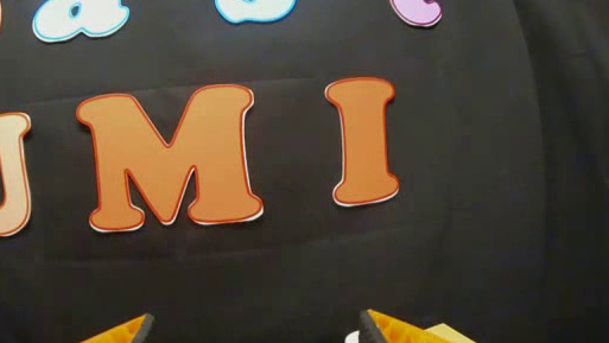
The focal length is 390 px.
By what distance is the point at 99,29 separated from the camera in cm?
66.8

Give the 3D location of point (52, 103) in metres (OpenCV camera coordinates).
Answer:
(-0.498, -0.155, 0.649)

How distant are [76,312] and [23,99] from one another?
0.538 meters

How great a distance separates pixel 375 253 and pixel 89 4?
34.56 inches

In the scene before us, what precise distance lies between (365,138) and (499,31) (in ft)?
1.801

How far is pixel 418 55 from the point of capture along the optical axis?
0.846m

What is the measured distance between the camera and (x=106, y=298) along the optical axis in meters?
0.695

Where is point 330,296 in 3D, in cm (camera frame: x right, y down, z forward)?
(6.3, 31.1, 80.9)

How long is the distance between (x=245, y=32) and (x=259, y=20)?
0.146 ft

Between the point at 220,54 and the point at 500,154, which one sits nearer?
the point at 220,54

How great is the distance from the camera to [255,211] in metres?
0.758

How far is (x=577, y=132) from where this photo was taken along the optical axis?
854 mm

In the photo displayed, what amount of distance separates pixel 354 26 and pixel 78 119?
625 millimetres

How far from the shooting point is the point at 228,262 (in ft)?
2.465

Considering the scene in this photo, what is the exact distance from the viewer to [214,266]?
745 mm

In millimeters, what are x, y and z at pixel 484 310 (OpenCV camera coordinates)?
(504, 431, 921)

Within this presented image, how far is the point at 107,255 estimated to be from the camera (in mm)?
692

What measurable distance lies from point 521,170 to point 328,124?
561 millimetres

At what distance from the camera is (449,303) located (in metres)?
0.892

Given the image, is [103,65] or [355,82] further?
[355,82]

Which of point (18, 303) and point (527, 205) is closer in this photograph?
point (18, 303)
